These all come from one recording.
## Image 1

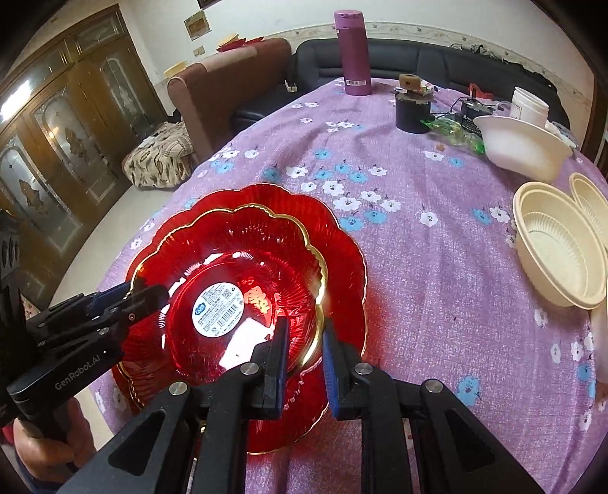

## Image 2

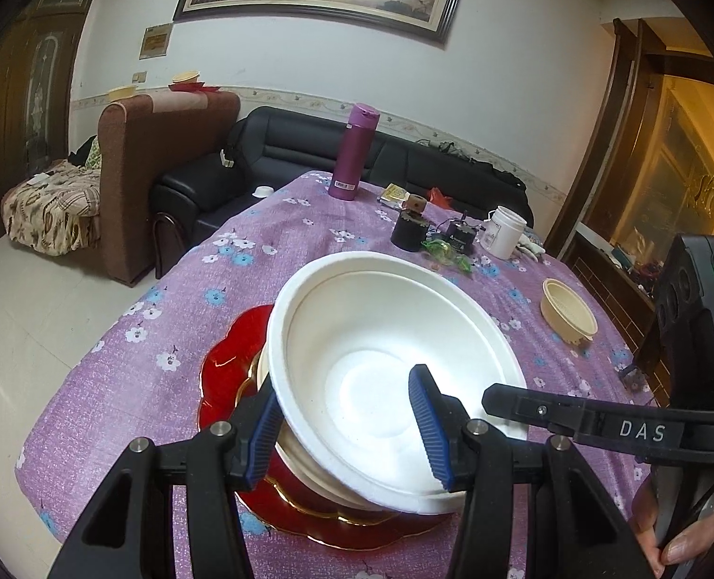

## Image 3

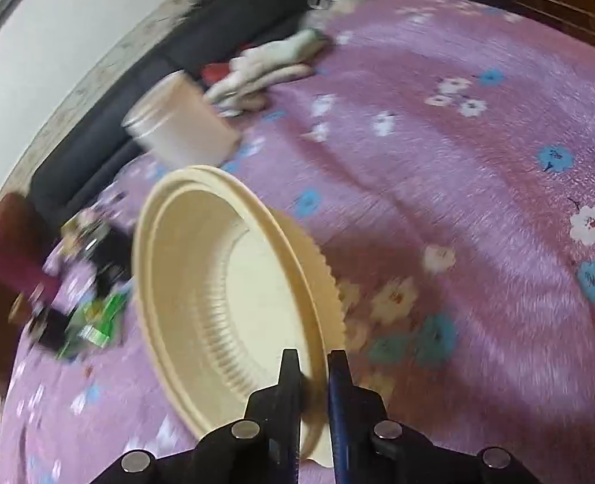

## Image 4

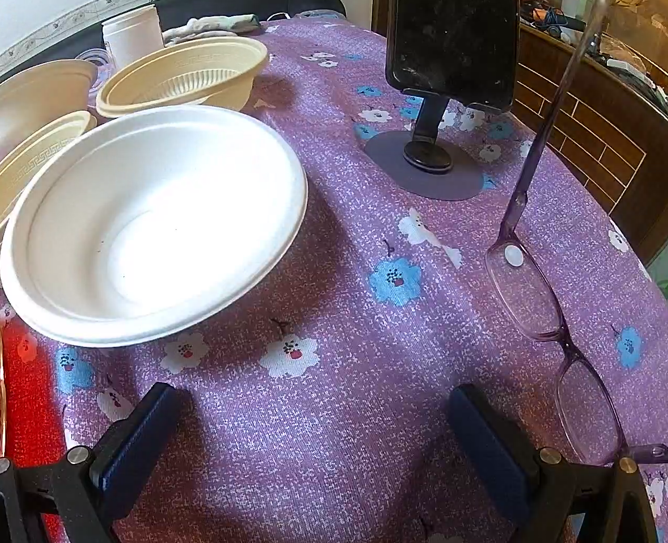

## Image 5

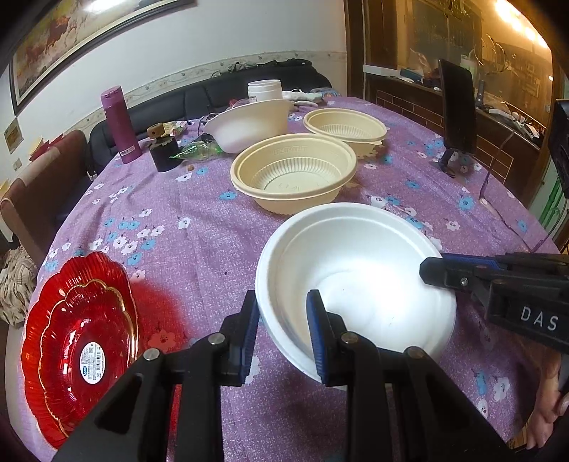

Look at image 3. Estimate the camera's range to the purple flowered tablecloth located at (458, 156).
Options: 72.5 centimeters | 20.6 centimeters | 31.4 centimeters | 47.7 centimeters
20.6 centimeters

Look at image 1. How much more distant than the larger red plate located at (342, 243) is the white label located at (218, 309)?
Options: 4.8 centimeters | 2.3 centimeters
2.3 centimeters

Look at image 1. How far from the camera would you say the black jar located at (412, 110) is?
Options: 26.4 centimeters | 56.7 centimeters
26.4 centimeters

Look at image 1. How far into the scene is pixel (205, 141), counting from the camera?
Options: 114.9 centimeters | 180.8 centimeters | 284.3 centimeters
114.9 centimeters

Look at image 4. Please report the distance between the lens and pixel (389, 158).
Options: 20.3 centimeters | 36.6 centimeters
20.3 centimeters

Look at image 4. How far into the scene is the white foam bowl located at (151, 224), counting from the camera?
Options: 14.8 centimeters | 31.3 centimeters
14.8 centimeters

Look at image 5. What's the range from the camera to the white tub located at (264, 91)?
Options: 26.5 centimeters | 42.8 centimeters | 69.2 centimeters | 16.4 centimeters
42.8 centimeters

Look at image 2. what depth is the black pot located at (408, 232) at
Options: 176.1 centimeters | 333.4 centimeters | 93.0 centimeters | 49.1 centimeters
49.1 centimeters

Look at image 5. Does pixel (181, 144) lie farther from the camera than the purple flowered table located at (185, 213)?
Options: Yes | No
Yes

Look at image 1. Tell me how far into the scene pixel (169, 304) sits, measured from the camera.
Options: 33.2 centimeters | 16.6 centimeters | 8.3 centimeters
16.6 centimeters

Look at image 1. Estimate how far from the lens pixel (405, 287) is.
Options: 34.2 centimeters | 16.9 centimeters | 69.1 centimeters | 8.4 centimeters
16.9 centimeters

